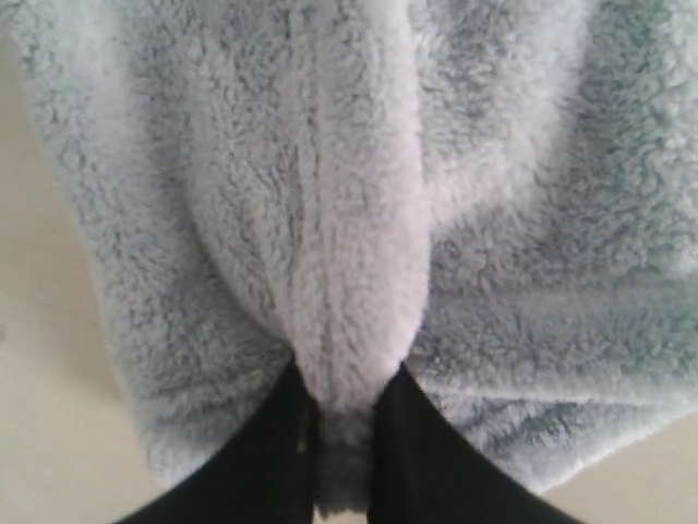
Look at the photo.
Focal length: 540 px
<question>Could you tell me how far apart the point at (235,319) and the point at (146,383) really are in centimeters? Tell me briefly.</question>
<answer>Between the point at (235,319) and the point at (146,383), the distance is 2.4 cm.</answer>
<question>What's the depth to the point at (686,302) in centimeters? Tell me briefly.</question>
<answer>The point at (686,302) is at a depth of 11.4 cm.</answer>
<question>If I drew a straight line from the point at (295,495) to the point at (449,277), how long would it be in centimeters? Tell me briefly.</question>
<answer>The distance separating the point at (295,495) and the point at (449,277) is roughly 6.5 cm.</answer>
